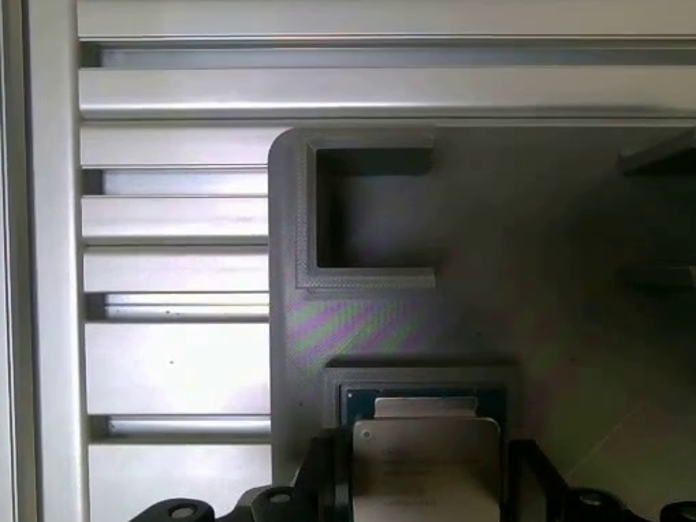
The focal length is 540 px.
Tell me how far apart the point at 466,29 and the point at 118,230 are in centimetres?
12.7

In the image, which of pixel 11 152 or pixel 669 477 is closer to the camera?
pixel 669 477

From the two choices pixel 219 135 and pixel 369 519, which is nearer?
pixel 369 519

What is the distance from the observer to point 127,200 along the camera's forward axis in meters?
0.176

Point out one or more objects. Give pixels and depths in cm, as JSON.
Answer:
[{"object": "grey fixture", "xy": [492, 313], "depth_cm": 16.1}]

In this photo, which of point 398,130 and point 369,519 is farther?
point 398,130

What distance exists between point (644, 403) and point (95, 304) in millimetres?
177

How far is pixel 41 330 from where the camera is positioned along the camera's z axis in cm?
17.8

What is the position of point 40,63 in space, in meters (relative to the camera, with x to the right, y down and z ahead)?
(-0.097, -0.062, 0.178)

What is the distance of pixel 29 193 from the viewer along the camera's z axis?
18.0cm

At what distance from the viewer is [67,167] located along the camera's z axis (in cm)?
17.7

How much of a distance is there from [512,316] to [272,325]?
7.3 cm

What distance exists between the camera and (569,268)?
0.159 meters

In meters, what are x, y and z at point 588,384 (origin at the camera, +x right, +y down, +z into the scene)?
(0.074, 0.038, 0.159)

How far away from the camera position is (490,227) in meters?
0.161

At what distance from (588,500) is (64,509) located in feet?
0.535

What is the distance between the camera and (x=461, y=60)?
0.170 m

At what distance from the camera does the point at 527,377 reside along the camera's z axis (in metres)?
0.160
